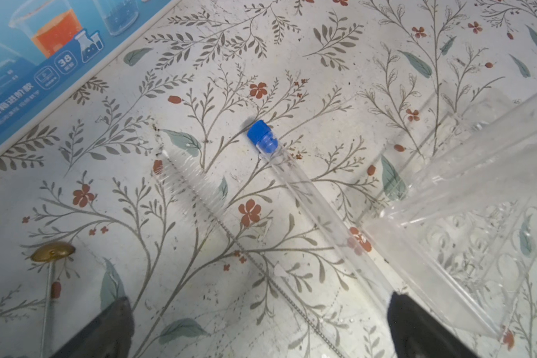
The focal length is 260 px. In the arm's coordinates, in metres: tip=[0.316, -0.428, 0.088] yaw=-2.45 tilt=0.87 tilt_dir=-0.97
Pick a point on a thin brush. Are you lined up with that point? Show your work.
Thin brush: pixel (192, 188)
Where the gripper would land, going straight down: (247, 299)
Gap right in the picture ≈ -0.038 m
Gap up in the picture ≈ 0.062 m
Picture right, in the arm's axes = (cos(yaw), sin(yaw)) = (cos(-2.45), sin(-2.45)) = (-0.770, -0.638)
Picture up, in the arm's axes = (-sin(yaw), cos(yaw)) = (0.638, -0.770)
Move = gap right × picture right + gap up × picture up = -0.038 × (-0.770, -0.638) + 0.062 × (0.638, -0.770) = (0.069, -0.023) m
Target = tip + move = (0.316, -0.428) + (0.069, -0.023) = (0.385, -0.451) m
Distance to move = √(0.069² + (-0.023)²) = 0.073 m
Lined up (within 0.02 m)? 0.073 ≥ 0.02, so no
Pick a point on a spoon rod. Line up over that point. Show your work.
Spoon rod: pixel (52, 252)
Where the gripper would land, going straight down: (247, 299)
Gap right in the picture ≈ -0.111 m
Gap up in the picture ≈ 0.024 m
Picture right, in the arm's axes = (cos(yaw), sin(yaw)) = (cos(-2.45), sin(-2.45)) = (-0.770, -0.638)
Picture up, in the arm's axes = (-sin(yaw), cos(yaw)) = (0.638, -0.770)
Move = gap right × picture right + gap up × picture up = -0.111 × (-0.770, -0.638) + 0.024 × (0.638, -0.770) = (0.101, 0.052) m
Target = tip + move = (0.316, -0.428) + (0.101, 0.052) = (0.417, -0.376) m
Distance to move = √(0.101² + 0.052²) = 0.114 m
Lined up already (within 0.02 m)? 0.114 ≥ 0.02, so no
